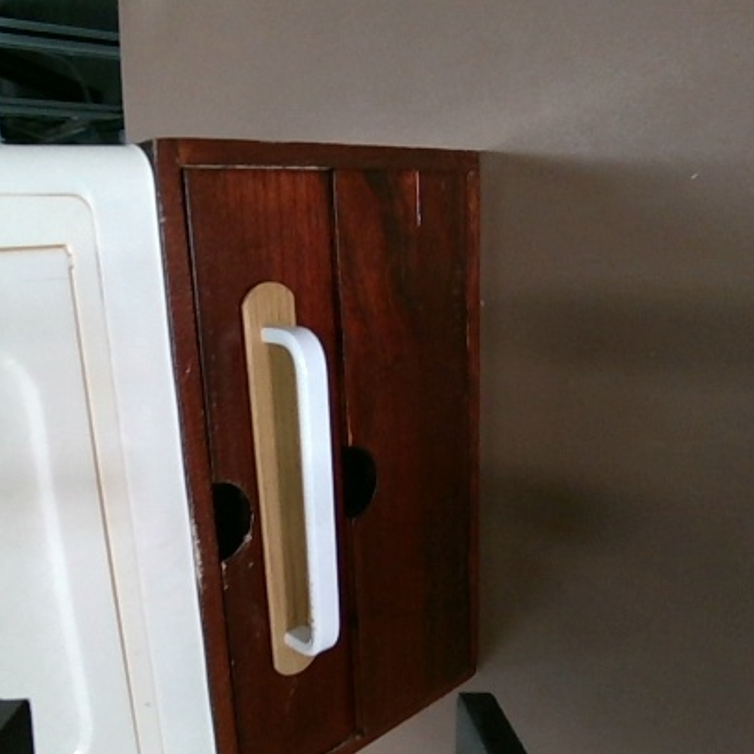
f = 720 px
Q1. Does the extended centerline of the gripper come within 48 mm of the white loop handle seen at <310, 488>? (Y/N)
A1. Y

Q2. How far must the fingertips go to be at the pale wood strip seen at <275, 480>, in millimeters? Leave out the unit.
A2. 192

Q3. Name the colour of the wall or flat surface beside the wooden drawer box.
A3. It is a greyish brown.

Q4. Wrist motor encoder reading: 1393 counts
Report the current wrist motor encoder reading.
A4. 1393 counts

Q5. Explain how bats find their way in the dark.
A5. Many bats use echolocation, making high-pitched calls and listening for the echoes.

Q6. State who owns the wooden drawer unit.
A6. I can't tell who owns the drawer unit from a photo.

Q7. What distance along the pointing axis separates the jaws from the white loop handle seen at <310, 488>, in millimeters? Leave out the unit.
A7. 172

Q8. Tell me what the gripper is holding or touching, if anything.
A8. The gripper doesn't appear to be holding or touching anything.

